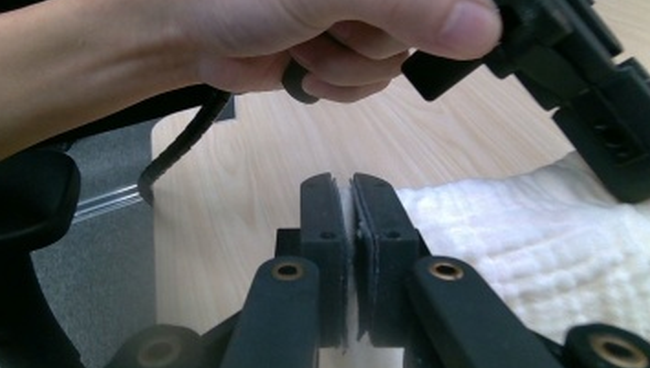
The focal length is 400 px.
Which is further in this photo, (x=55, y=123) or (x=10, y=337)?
(x=10, y=337)

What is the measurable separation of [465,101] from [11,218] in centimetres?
36.0

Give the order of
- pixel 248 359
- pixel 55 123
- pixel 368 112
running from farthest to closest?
pixel 368 112 → pixel 55 123 → pixel 248 359

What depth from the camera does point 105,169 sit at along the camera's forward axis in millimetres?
1373

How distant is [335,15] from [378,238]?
0.081 metres

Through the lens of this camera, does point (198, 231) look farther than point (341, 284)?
Yes

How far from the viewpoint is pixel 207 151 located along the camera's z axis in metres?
0.351

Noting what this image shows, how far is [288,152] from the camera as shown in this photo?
34.0cm

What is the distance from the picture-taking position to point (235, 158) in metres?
0.341

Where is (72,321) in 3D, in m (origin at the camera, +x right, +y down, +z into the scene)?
(-0.636, 0.346, 0.969)

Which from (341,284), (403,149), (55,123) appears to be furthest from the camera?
(403,149)

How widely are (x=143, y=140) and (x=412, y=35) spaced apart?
60.10 inches

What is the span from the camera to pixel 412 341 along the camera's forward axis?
76 mm

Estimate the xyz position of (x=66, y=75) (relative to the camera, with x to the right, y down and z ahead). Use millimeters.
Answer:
(-114, -48, 170)

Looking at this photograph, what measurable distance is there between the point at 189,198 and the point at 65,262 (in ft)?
3.405

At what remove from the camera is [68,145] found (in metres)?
1.495

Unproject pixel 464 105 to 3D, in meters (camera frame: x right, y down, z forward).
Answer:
(0.123, -0.070, 0.359)

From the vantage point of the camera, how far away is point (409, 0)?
0.108 metres

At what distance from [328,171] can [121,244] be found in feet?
3.348

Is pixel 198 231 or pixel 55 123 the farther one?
pixel 198 231

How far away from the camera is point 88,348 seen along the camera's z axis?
91.4 centimetres

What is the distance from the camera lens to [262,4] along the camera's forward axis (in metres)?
0.134

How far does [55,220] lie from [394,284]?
25.5 cm
